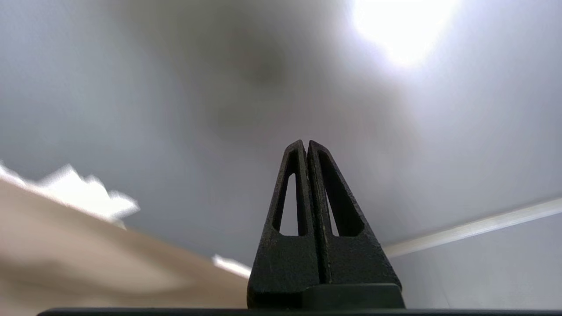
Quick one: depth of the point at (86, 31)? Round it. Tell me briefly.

The camera is separated from the point at (86, 31) by 20cm.

